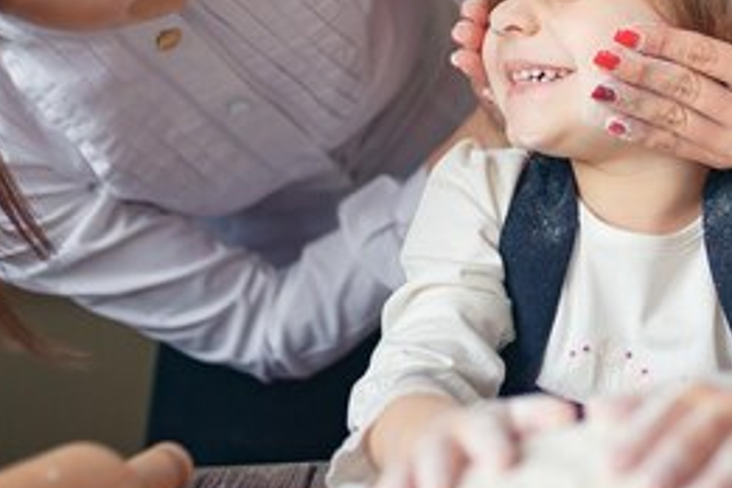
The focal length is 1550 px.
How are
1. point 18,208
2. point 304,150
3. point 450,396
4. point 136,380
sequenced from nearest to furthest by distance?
point 450,396 → point 18,208 → point 304,150 → point 136,380

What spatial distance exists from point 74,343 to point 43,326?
0.15 feet

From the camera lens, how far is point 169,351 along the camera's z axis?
4.97 ft

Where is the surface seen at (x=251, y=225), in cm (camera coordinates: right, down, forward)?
(-11, -2, 148)

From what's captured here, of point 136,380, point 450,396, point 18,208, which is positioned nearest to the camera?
point 450,396

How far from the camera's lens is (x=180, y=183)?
4.38ft

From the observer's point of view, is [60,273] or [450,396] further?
[60,273]

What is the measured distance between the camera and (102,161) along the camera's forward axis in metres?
1.29

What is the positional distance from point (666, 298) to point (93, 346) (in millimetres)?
1232

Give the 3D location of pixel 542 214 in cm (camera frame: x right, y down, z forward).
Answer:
(11, -2, 96)

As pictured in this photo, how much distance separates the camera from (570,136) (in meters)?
0.92

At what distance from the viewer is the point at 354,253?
128 centimetres

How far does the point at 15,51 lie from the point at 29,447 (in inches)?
36.8

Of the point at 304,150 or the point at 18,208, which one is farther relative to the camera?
the point at 304,150

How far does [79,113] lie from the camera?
1.24 metres

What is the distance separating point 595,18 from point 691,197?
0.13 metres

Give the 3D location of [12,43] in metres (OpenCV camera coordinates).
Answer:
(-0.26, -0.15, 1.20)

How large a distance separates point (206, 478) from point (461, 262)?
0.20m

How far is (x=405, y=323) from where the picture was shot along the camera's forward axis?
3.02ft

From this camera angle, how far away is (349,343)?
4.40ft

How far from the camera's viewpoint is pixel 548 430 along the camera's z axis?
0.67 metres

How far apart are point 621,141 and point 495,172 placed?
0.11 meters
